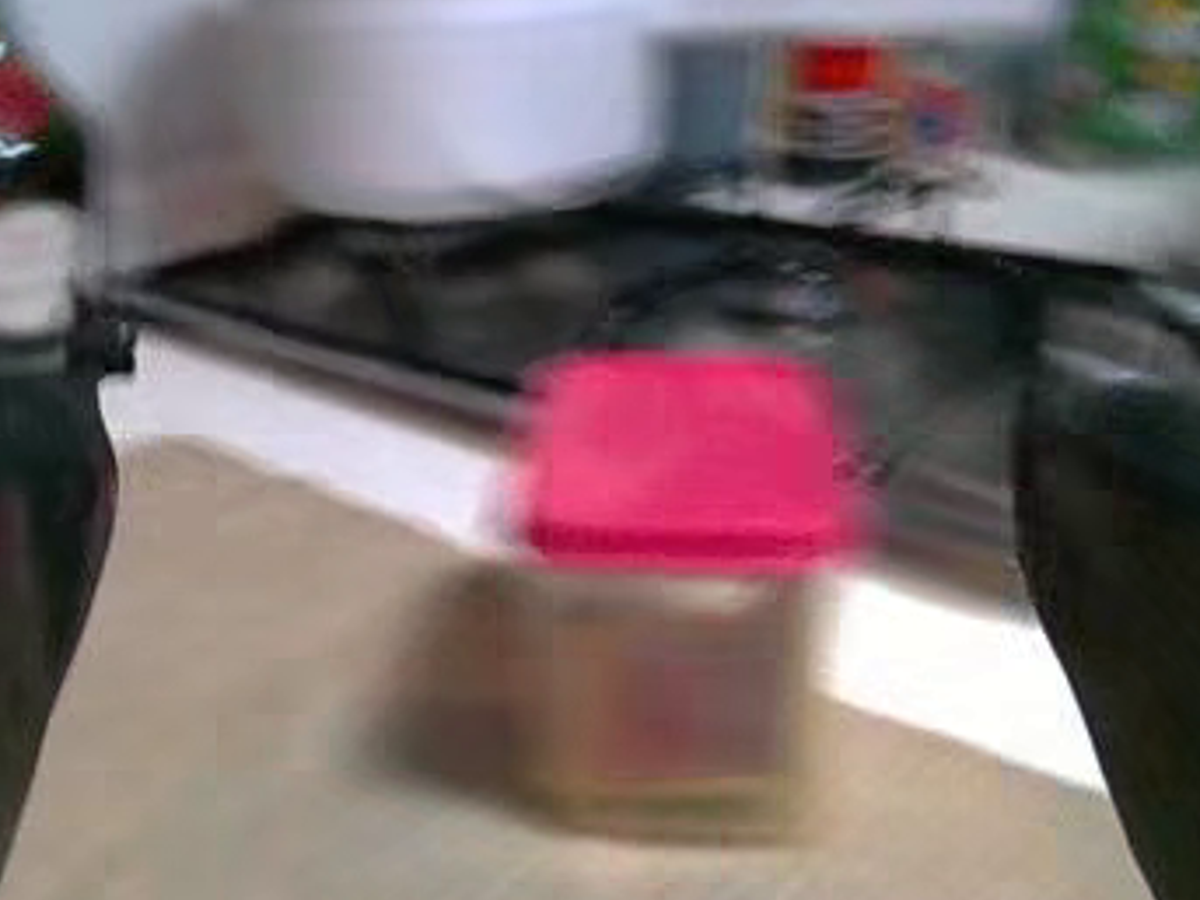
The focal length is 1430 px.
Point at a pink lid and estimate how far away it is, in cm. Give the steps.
Position in the image: (662, 460)
Edge pixels: (523, 464), (841, 464)
Apparent span = 841 - 523 = 318 px
Actual span ≈ 6.2 cm
Depth = focal length × actual span / apparent span = 1430 × 6.2 / 318 = 27.9 cm
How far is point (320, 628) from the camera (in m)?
0.361
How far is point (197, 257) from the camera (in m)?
0.690
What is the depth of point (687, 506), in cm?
26.3
